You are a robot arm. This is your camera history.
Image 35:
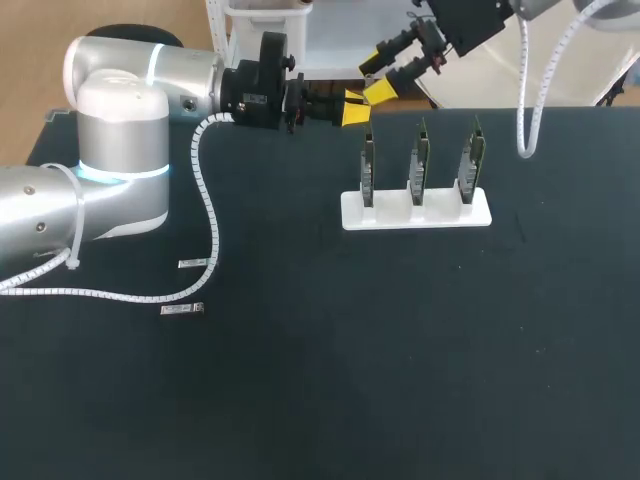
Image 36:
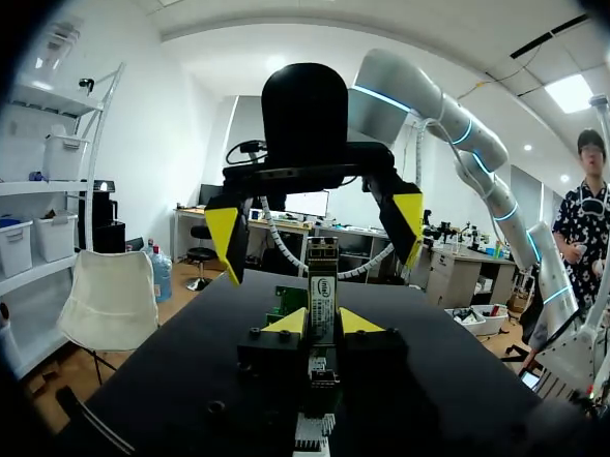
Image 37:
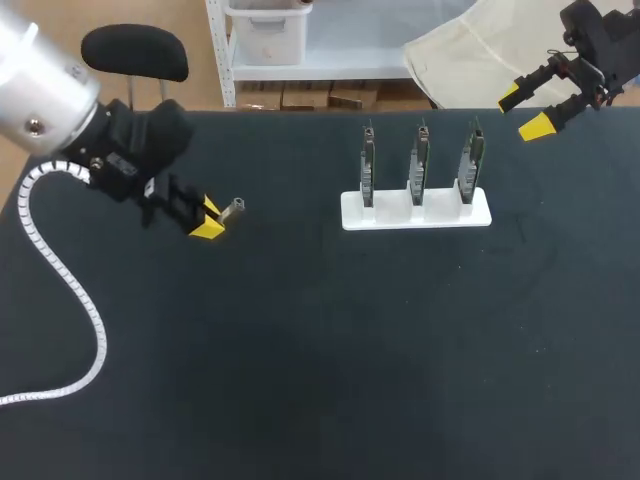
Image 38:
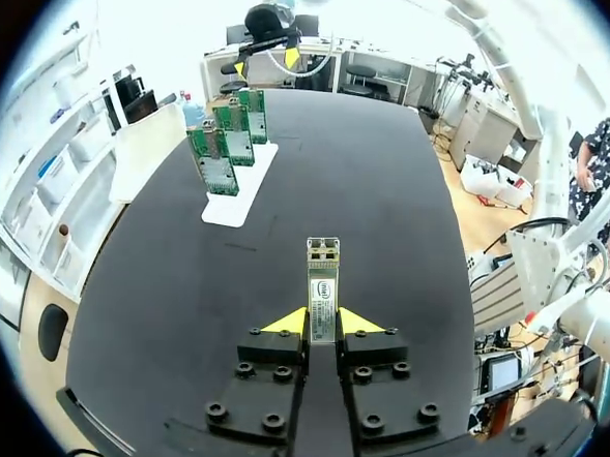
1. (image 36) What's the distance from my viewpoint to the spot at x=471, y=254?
1.80 metres.
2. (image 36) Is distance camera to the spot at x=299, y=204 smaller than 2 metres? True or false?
False.
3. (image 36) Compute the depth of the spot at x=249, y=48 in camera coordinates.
1.65 metres.
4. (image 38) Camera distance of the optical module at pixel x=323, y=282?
0.10 metres.
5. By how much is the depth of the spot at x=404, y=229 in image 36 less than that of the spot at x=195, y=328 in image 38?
0.13 metres.
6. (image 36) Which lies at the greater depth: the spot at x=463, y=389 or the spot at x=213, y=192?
The spot at x=213, y=192.
